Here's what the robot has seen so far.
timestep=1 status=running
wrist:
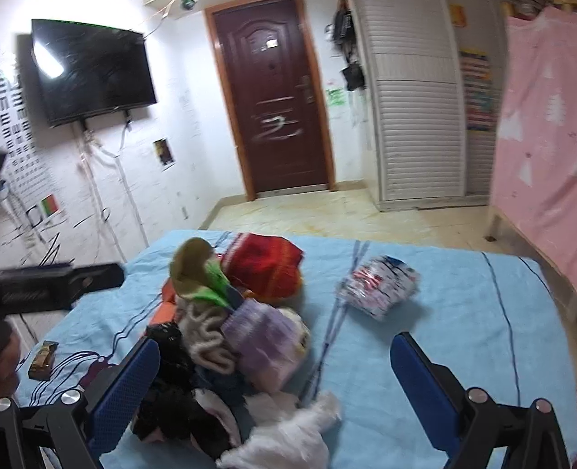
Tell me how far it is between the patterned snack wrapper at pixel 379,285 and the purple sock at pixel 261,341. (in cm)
12.1

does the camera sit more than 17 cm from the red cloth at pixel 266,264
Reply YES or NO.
YES

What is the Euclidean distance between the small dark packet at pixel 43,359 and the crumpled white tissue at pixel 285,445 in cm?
30.6

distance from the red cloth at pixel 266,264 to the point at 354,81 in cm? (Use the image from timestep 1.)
193.8

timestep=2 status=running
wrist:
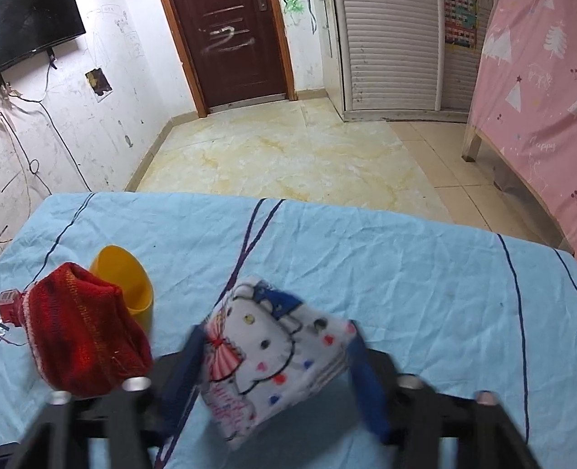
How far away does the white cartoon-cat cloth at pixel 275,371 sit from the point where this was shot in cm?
8.4

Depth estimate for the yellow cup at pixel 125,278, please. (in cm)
13.8

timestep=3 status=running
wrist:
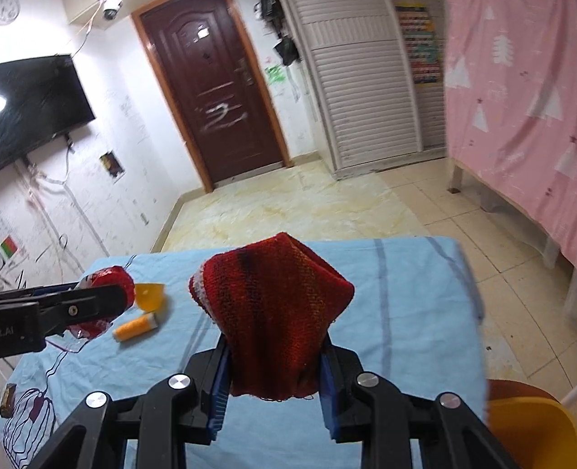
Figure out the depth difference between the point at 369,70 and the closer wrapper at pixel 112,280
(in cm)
156.6

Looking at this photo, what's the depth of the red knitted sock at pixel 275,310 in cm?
9.7

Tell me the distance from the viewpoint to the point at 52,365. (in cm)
23.7

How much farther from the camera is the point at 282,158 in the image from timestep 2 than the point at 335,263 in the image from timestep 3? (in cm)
137.0

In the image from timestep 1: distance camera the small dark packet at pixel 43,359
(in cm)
20.6

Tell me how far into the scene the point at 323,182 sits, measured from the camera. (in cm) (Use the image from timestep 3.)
221.5

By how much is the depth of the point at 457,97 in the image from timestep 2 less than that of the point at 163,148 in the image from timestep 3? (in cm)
68.7

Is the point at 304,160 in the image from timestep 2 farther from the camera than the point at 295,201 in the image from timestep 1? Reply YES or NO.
NO

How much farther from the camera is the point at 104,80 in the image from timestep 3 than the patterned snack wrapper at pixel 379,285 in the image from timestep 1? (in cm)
138.2

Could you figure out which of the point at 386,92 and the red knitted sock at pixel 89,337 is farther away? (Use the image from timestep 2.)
point at 386,92

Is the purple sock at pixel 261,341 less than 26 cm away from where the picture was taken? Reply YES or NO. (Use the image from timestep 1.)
YES

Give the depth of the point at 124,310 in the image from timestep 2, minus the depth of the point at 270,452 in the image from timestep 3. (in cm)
-3.0

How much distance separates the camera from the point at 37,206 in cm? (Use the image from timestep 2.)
80.9

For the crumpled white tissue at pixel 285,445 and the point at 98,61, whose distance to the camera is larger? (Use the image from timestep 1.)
point at 98,61

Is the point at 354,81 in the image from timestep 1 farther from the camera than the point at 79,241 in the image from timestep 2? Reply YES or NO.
YES

